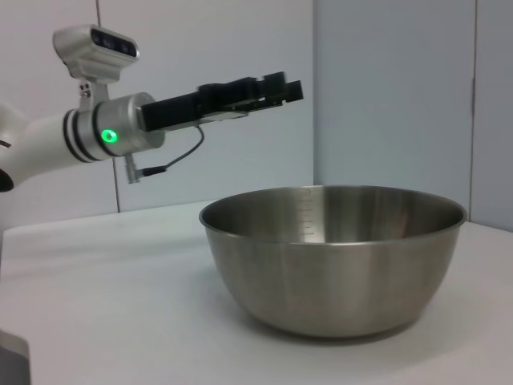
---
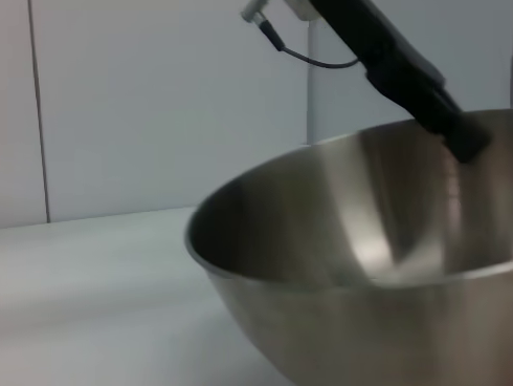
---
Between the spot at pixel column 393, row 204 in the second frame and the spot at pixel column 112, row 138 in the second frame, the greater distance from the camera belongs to the spot at pixel column 112, row 138 in the second frame.
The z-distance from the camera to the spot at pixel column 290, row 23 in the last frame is 955 mm.
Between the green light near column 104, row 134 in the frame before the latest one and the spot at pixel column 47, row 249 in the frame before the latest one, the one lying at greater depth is the spot at pixel column 47, row 249 in the frame before the latest one.
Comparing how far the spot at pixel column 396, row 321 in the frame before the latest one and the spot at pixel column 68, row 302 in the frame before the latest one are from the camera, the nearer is the spot at pixel column 396, row 321 in the frame before the latest one.
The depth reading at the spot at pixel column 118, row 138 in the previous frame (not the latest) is 482 mm.
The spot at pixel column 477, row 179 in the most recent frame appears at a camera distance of 398 mm.
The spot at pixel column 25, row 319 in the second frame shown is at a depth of 504 mm.
